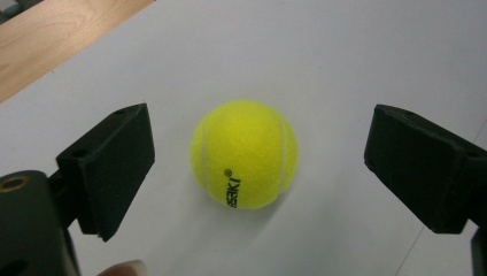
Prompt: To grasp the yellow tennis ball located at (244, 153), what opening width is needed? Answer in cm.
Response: It's about 6.1cm across.

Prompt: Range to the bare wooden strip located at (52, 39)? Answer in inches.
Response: It's about 9.6in away.

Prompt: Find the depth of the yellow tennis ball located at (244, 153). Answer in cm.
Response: I'd estimate 12.5cm.

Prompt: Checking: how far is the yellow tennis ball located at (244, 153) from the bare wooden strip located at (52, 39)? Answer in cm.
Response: Looks like 24.6cm.

